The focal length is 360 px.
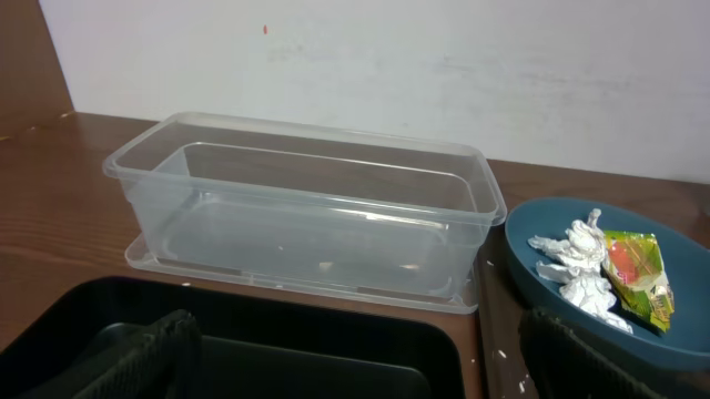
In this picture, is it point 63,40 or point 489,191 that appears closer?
point 489,191

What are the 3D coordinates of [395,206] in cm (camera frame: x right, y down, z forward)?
(2.8, 0.5, 26.9)

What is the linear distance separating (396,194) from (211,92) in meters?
0.392

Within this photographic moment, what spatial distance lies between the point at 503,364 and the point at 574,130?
44.9cm

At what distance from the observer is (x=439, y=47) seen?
53.4cm

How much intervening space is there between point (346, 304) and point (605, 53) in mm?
516

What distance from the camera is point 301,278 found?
0.325 metres

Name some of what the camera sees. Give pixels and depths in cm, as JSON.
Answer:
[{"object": "tub", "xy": [301, 211], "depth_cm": 28.4}, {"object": "tissue", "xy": [577, 261], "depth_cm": 35.6}, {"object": "wrapper", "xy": [638, 272], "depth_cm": 35.9}, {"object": "black tray", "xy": [279, 344], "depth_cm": 26.8}, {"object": "plate", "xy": [533, 278], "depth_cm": 29.5}]

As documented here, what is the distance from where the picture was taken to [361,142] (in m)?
0.386

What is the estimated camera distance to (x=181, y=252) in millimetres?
325

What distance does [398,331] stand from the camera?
253 mm

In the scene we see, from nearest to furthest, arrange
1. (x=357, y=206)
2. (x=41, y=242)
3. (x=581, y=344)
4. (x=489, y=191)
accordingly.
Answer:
(x=581, y=344) → (x=357, y=206) → (x=489, y=191) → (x=41, y=242)

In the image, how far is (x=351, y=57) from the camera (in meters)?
0.553

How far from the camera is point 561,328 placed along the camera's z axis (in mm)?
80

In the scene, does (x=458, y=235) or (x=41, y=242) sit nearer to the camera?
(x=458, y=235)

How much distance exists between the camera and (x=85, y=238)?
1.175 feet

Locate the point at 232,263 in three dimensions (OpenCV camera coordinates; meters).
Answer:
(-0.113, 0.056, 0.324)

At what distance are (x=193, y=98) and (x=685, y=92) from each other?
0.770 metres
